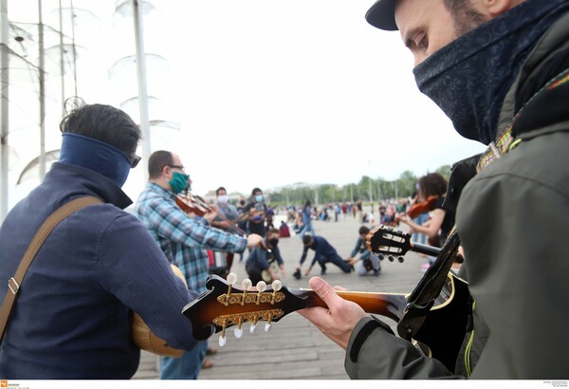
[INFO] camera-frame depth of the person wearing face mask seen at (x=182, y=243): 273.5 cm
